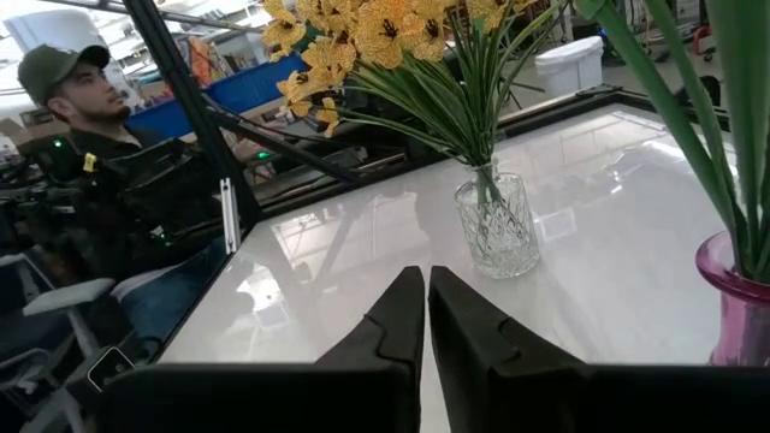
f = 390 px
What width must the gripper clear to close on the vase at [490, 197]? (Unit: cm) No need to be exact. 6 centimetres
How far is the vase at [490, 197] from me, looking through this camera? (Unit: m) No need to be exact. 0.34 metres
